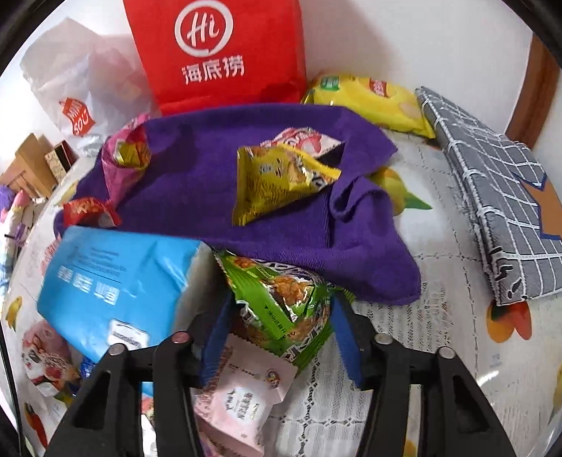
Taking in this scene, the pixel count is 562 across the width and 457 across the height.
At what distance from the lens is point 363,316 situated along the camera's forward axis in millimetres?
87

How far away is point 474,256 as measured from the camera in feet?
0.470

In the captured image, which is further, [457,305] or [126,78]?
[126,78]

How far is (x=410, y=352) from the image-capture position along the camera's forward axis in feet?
0.210

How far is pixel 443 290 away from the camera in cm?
13.3

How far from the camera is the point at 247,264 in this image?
0.115 meters

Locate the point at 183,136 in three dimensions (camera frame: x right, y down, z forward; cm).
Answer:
(-13.8, -13.3, 28.1)

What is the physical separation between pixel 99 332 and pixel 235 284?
0.083m

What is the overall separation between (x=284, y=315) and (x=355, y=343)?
3.5 centimetres

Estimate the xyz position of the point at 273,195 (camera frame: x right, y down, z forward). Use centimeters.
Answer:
(-0.5, -2.4, 15.9)

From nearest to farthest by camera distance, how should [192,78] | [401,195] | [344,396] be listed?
[344,396]
[401,195]
[192,78]

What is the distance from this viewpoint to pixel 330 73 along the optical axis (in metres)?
0.288

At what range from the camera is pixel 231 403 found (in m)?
0.093

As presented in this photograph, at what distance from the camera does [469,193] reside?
15.7cm

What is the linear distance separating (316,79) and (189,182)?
231 millimetres

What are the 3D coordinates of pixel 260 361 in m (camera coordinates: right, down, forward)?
(-0.011, 0.069, 0.103)

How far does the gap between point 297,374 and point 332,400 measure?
0.093 ft

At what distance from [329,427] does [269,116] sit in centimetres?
30.6

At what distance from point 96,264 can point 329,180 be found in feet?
0.576

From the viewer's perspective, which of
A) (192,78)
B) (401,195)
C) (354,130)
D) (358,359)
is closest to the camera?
(358,359)

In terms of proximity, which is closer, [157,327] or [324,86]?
[157,327]

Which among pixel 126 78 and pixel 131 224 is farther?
pixel 126 78

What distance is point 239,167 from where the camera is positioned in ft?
0.448
